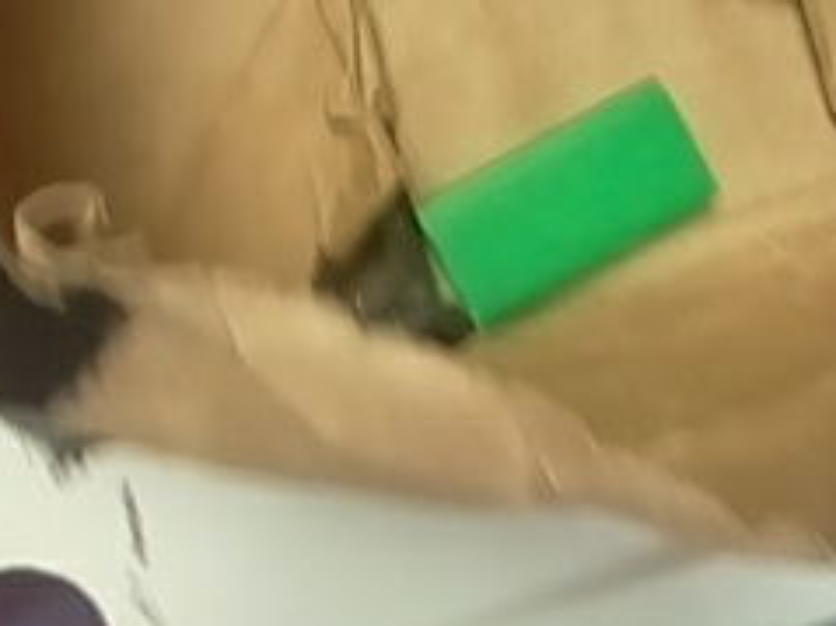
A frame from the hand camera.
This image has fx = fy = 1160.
The length of the green block near x=557, y=208 is about 2.4 in.
Width-wise, the green block near x=557, y=208 comes in at 1.2 in.
